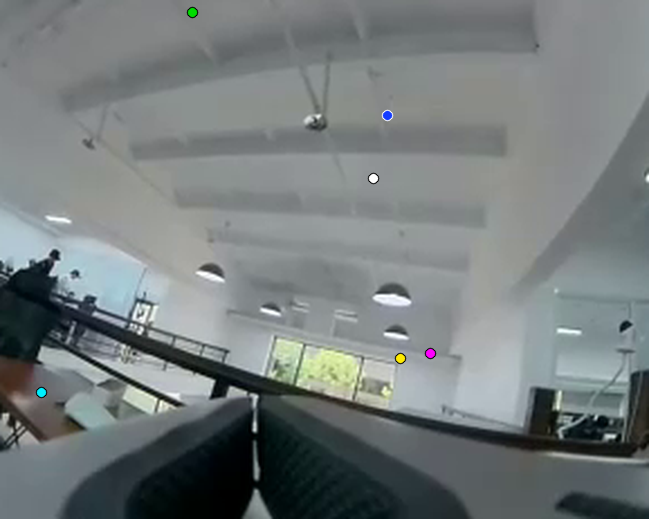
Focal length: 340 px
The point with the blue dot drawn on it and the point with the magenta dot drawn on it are 4.46 meters apart.
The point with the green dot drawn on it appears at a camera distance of 2.37 meters.
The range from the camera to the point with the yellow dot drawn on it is 6.27 meters.
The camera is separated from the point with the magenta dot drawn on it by 6.25 meters.
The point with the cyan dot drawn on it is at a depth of 0.86 meters.
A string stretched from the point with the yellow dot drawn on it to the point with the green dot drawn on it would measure 6.14 meters.
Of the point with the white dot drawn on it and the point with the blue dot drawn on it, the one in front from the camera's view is the point with the blue dot drawn on it.
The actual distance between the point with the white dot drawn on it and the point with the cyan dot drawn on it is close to 4.36 meters.
